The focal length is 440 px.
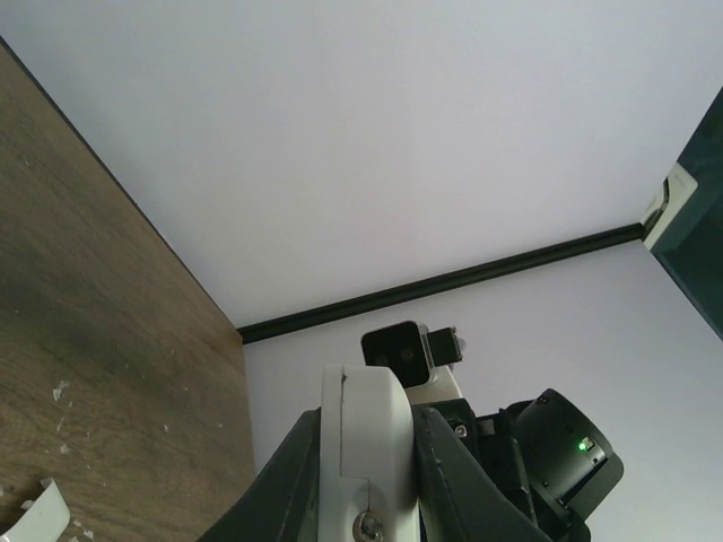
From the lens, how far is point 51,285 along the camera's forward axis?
0.377m

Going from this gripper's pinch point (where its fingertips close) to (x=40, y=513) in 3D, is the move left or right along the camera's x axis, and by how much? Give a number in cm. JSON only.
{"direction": "left", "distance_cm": 21.6}

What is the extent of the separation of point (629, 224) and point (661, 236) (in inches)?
57.09

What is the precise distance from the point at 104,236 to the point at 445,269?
26.55 inches

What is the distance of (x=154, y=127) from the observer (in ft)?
1.766

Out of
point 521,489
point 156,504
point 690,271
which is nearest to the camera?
point 521,489

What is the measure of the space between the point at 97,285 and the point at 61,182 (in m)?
0.106

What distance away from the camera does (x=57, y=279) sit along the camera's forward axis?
1.264 feet

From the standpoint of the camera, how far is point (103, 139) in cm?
53.3

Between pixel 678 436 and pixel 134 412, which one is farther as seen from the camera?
pixel 678 436

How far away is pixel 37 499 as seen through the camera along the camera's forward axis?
11.42 inches

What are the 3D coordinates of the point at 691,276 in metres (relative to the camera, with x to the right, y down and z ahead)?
(1.682, 0.006, 2.258)

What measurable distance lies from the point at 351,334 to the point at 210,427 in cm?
39.1

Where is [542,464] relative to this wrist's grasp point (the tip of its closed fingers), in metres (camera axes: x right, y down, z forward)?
(0.115, 0.089, 0.191)

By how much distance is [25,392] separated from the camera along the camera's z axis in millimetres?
318

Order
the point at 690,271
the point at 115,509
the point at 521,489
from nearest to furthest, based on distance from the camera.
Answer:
the point at 521,489 < the point at 115,509 < the point at 690,271

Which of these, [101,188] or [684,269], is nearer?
[101,188]

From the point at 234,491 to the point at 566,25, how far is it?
0.797 metres

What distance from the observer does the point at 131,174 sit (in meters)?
0.582

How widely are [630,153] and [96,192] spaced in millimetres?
871

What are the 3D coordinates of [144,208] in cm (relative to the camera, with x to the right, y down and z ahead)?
(-31.8, -9.5, 63.0)

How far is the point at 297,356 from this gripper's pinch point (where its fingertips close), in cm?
87.3

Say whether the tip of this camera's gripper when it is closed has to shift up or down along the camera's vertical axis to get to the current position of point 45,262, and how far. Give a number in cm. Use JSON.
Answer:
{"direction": "up", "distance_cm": 4.5}

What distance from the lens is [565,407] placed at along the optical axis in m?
0.299

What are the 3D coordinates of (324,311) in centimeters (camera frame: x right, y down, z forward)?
(-9.0, 7.9, 96.7)

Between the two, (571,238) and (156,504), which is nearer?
(156,504)

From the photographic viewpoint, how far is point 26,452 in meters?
0.305
